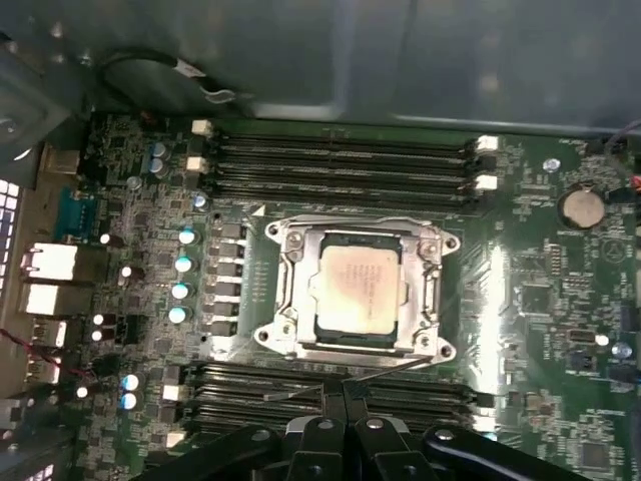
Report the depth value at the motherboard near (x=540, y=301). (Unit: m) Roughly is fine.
0.21m
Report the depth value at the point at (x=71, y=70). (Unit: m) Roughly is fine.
0.18m
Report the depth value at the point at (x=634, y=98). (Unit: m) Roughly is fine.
0.18m
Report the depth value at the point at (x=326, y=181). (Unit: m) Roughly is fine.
0.22m
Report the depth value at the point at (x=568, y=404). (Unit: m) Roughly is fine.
0.20m
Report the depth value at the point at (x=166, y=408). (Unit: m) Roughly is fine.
0.19m
